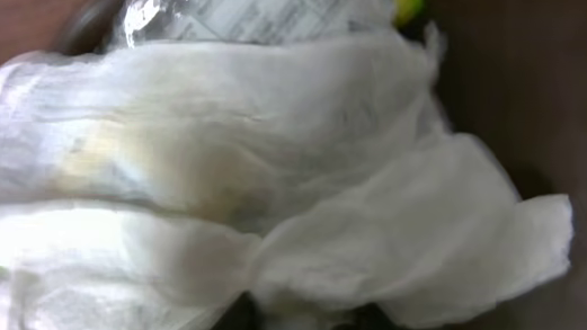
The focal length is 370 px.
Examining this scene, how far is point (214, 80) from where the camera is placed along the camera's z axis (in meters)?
0.112

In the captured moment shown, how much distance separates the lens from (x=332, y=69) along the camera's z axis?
0.341ft

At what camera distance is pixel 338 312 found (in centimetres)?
9.3

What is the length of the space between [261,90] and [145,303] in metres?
0.072

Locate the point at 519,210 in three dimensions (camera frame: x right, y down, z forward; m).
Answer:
(0.061, 0.012, 0.096)

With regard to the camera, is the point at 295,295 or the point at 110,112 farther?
the point at 110,112

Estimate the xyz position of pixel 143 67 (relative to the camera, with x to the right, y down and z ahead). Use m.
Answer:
(-0.048, -0.031, 0.118)

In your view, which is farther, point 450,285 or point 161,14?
point 161,14

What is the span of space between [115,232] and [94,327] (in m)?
0.030

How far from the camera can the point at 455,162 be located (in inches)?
3.93

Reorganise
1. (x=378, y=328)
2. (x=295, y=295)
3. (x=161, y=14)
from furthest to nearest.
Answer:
(x=161, y=14)
(x=295, y=295)
(x=378, y=328)

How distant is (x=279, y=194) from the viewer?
0.357 ft

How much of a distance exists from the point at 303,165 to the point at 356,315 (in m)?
0.045

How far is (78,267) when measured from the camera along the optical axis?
0.116m

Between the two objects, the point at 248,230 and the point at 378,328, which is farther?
the point at 248,230

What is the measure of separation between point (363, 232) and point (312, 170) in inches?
0.92

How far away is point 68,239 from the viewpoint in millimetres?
117

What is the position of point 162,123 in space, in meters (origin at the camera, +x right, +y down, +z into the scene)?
(-0.041, -0.013, 0.116)

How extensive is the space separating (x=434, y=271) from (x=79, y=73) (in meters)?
0.128

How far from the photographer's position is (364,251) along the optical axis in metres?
0.095

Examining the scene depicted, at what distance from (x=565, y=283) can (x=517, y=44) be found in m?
0.067

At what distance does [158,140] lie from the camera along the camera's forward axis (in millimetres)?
115

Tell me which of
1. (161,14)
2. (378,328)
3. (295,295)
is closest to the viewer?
(378,328)
